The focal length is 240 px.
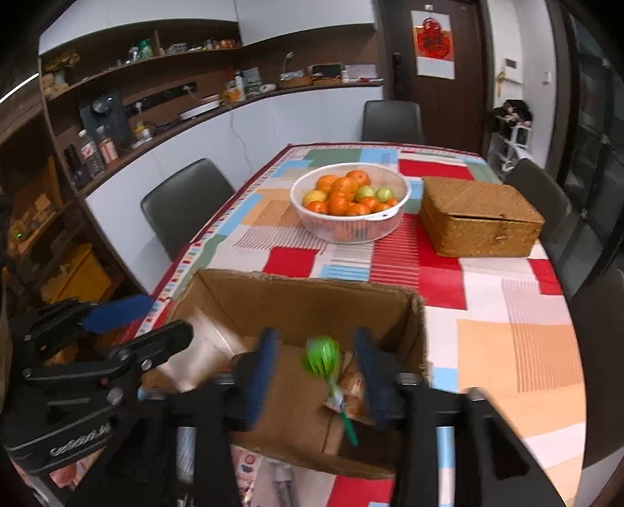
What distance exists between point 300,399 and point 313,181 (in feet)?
1.599

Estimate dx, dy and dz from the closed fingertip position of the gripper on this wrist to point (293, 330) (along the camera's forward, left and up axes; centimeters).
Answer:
(15.9, 2.8, -4.0)

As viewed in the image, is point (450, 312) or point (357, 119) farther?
point (357, 119)

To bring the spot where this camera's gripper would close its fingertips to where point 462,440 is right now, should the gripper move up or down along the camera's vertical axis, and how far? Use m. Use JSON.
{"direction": "down", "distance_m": 0.022}

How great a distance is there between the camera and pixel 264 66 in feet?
5.086

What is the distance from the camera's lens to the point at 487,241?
0.366m

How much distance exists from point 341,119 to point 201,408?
1922 mm

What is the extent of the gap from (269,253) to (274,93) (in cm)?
171.8

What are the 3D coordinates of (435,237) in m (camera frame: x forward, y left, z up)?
(0.417, -0.230, 0.059)

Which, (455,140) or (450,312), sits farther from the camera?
(455,140)

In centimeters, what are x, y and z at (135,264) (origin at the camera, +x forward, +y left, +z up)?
(84.4, 79.6, 2.0)

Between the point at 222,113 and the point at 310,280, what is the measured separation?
1.447 m

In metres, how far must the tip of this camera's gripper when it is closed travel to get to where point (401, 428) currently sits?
0.072

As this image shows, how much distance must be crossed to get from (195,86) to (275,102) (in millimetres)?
670

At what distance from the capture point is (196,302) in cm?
24.7

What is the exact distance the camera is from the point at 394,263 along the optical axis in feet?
1.366

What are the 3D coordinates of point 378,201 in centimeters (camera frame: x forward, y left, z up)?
(46.2, -12.7, 13.7)

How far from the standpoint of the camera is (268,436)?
242 mm

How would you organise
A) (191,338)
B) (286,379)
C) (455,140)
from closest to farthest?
(191,338) < (286,379) < (455,140)

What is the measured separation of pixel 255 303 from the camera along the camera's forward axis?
0.858 feet

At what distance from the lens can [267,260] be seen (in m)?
0.467

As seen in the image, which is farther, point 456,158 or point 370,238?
point 456,158

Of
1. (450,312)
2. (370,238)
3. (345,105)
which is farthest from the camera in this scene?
(345,105)

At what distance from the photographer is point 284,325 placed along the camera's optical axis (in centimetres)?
28.3

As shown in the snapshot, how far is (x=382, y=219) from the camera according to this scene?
0.402 metres

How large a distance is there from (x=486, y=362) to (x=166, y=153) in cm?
132.7

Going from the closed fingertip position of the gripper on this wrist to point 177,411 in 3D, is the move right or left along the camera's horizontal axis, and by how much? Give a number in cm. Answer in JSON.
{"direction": "left", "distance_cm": 4.9}
